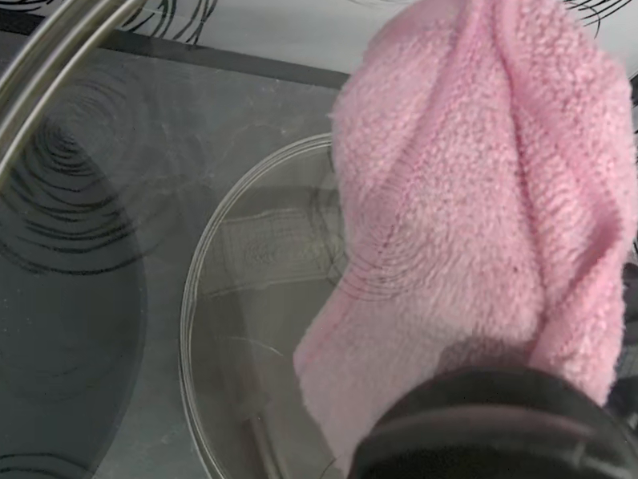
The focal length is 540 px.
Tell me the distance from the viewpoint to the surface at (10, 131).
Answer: 0.163 m
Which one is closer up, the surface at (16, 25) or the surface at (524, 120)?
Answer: the surface at (524, 120)
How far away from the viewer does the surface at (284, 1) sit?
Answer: 0.559 m
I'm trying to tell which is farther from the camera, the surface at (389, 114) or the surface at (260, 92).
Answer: the surface at (260, 92)
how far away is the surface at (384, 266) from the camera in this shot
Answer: 0.116 m
